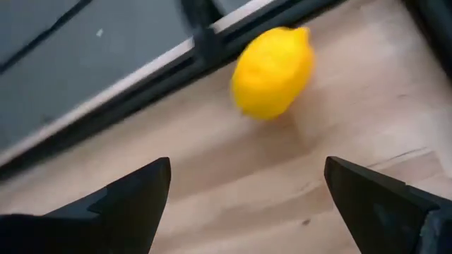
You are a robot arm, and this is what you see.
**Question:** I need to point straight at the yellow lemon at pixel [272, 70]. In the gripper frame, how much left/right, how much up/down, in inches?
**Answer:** Right 0.6in, then up 1.5in.

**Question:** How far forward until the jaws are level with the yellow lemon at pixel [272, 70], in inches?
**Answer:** Approx. 2.1in.

